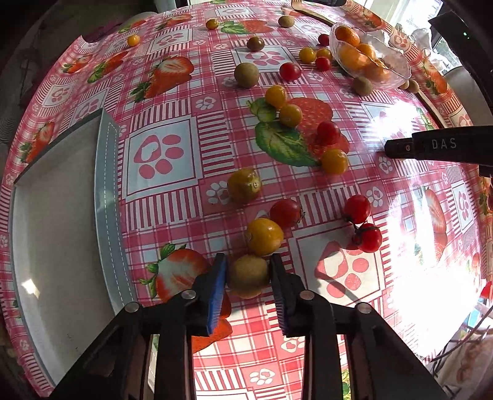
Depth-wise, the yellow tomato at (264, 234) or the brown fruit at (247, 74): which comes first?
yellow tomato

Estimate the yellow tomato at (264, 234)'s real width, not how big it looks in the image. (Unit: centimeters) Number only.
2

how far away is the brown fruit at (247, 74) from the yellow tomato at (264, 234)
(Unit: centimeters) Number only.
15

